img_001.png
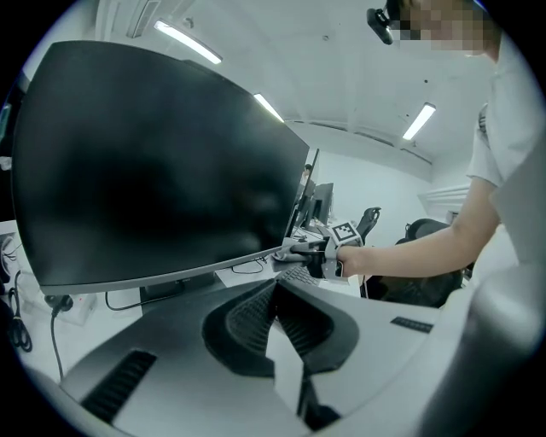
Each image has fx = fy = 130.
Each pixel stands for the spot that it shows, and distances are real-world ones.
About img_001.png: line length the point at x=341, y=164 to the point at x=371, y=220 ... 301 cm
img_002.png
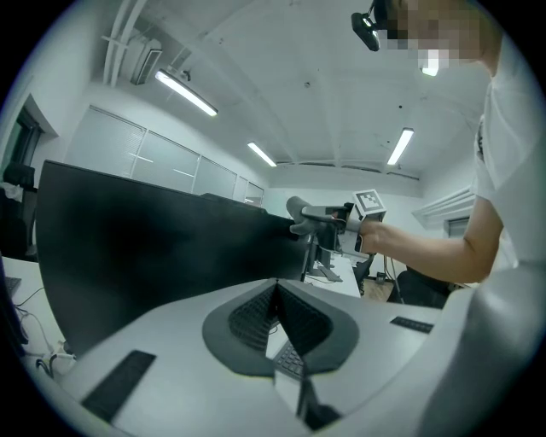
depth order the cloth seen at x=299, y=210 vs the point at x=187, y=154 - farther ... the point at x=187, y=154
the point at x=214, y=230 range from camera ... 18 cm
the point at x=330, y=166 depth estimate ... 406 cm
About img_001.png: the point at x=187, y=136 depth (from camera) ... 13 cm
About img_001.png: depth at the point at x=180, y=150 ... 13 cm
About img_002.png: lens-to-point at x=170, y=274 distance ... 13 cm
